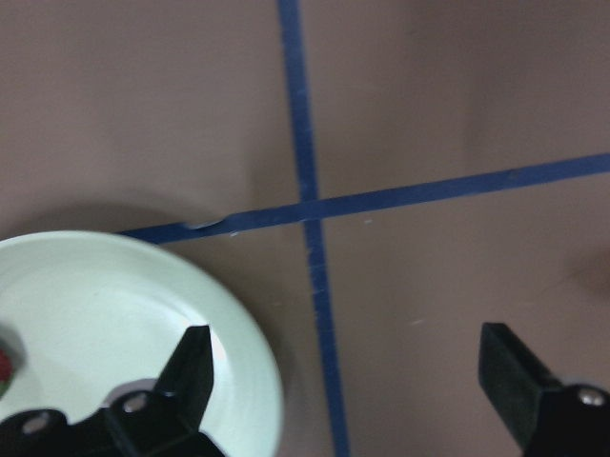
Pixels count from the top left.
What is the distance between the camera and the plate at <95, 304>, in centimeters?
Approx. 23.2 cm.
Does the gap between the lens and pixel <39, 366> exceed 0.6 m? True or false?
False.
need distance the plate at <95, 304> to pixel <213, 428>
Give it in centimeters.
Approx. 9.9 cm.
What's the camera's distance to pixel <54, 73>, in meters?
Approx. 0.203 m.
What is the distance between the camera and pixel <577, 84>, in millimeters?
Approx. 206 mm.
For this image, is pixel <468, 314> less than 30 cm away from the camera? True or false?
True.
